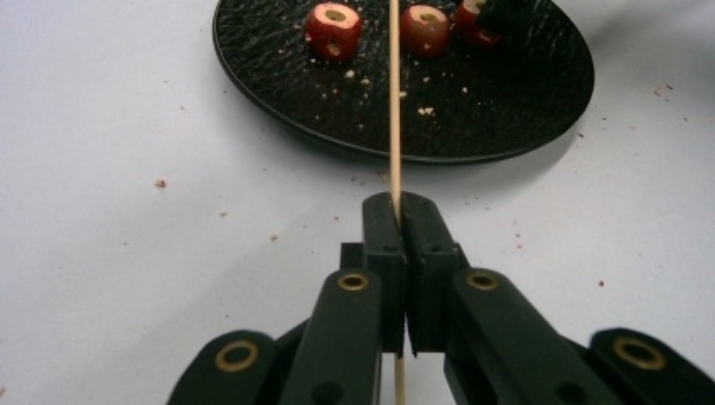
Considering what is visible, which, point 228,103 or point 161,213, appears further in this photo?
point 228,103

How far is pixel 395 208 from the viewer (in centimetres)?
9.7

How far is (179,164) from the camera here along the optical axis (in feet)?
0.54

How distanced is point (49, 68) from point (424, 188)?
0.20 metres

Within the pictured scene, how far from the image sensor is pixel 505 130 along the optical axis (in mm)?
169

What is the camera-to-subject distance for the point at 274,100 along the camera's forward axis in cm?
16.1

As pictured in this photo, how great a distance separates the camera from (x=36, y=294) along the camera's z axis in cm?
12.8

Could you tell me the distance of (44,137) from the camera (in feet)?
0.55

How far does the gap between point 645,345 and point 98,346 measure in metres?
0.15

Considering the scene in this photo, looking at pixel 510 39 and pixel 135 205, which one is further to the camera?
pixel 510 39

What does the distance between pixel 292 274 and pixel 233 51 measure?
0.11 m

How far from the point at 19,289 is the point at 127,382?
0.06 metres

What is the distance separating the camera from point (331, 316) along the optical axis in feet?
0.20

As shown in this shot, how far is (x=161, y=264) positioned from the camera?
13.8cm

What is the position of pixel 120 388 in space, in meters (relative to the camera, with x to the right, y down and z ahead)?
(-0.075, 0.058, 0.114)

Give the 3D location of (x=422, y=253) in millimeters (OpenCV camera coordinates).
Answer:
(13, 10, 73)

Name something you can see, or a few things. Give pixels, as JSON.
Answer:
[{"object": "thin wooden skewer", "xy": [393, 102]}]

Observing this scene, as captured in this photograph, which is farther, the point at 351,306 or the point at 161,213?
the point at 161,213
